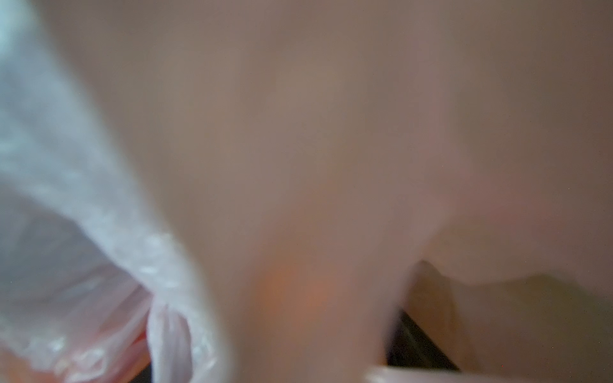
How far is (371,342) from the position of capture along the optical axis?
0.070 metres

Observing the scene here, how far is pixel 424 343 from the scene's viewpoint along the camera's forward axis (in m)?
0.065

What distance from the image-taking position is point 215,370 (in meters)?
0.071

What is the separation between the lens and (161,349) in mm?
70

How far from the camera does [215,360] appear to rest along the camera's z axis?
7.2 cm

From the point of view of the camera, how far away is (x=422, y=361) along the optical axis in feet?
0.201

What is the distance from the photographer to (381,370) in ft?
0.198
